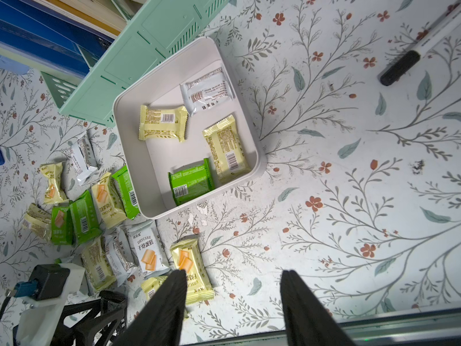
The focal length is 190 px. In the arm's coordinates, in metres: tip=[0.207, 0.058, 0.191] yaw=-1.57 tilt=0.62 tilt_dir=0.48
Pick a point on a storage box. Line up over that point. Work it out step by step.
Storage box: pixel (133, 150)
Spot straight below the gripper: (278, 219)
Error right in the picture ~ -0.220 m
Error up in the picture ~ 0.094 m
Picture right, in the arm's axes = (cos(yaw), sin(yaw)) = (cos(-1.57), sin(-1.57)) = (0.001, -1.000)
Picture up, in the arm's axes = (-sin(yaw), cos(yaw)) = (1.000, 0.001)
Move = error right * picture right + error up * picture up = -0.220 * (0.001, -1.000) + 0.094 * (1.000, 0.001) = (0.094, 0.220) m
Goal = tip + move = (0.207, 0.058) + (0.094, 0.220) = (0.301, 0.278) m
Length of the move = sqrt(0.094**2 + 0.220**2) = 0.239 m
Already lined up (within 0.02 m)? 0.239 >= 0.02, so no
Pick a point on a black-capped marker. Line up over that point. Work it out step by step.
Black-capped marker: pixel (401, 67)
Spot straight below the gripper: (278, 219)
Error right in the picture ~ 0.144 m
Error up in the picture ~ 0.171 m
Picture right, in the arm's axes = (cos(yaw), sin(yaw)) = (cos(-1.57), sin(-1.57)) = (0.001, -1.000)
Picture up, in the arm's axes = (-sin(yaw), cos(yaw)) = (1.000, 0.001)
Move = error right * picture right + error up * picture up = 0.144 * (0.001, -1.000) + 0.171 * (1.000, 0.001) = (0.171, -0.144) m
Goal = tip + move = (0.207, 0.058) + (0.171, -0.144) = (0.378, -0.086) m
Length of the move = sqrt(0.171**2 + (-0.144)**2) = 0.224 m
Already lined up (within 0.02 m)? 0.224 >= 0.02, so no
